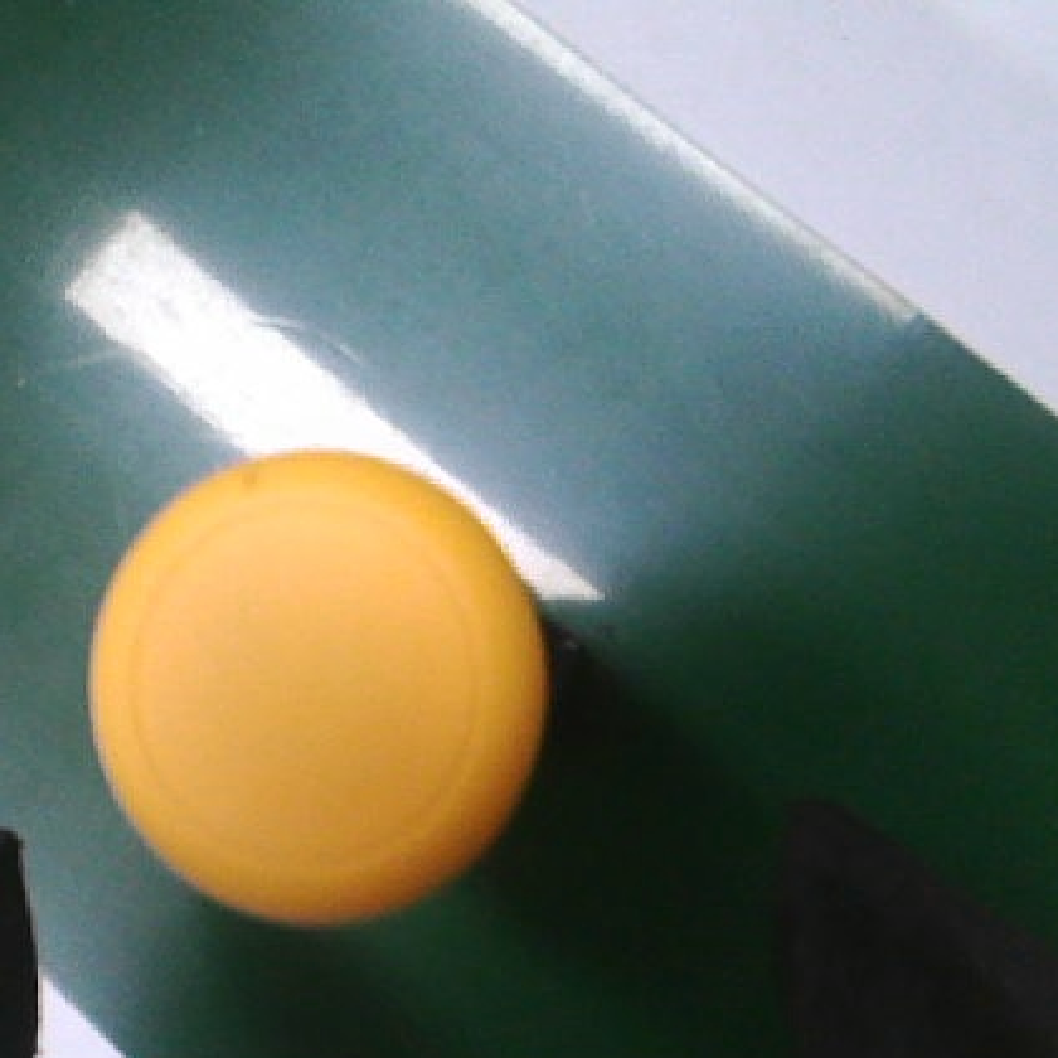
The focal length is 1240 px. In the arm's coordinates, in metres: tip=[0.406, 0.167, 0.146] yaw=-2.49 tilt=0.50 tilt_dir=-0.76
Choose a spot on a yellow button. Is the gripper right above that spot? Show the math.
Yellow button: at (318, 681)
Spot straight below the gripper: (424, 916)
Error right in the image: about -0.006 m
Error up in the image: about 0.021 m
Image right, in the arm's axes = (cos(yaw), sin(yaw)) = (cos(-2.49), sin(-2.49)) = (-0.795, -0.606)
Image up, in the arm's axes = (-sin(yaw), cos(yaw)) = (0.606, -0.795)
Move = error right * image right + error up * image up = -0.006 * (-0.795, -0.606) + 0.021 * (0.606, -0.795) = (0.017, -0.013) m
Target = tip + move = (0.406, 0.167) + (0.017, -0.013) = (0.423, 0.154) m
Distance to move = sqrt(0.017^2 + (-0.013)^2) = 0.021 m
Lined up (within 0.02 m)? 0.021 >= 0.02, so no
